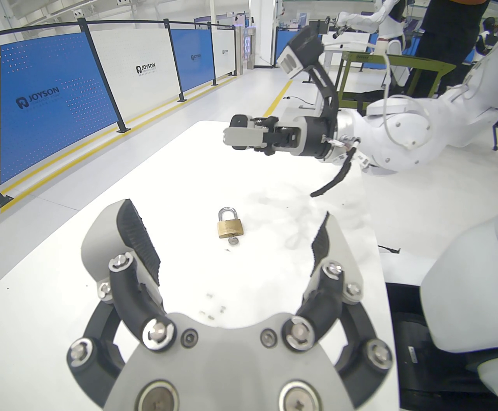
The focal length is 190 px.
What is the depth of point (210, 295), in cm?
26.1
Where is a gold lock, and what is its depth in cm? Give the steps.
Pixel: (228, 227)
Endpoints: (217, 223), (240, 220)
Apparent size = √((240 - 217)² + (223 - 220)²) = 23 px
True size ≈ 4.2 cm
Distance from the camera = focal length × true size / apparent size = 190 × 4.2 / 23 = 34.7 cm
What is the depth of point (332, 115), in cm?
23.9
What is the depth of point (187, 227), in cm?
35.7
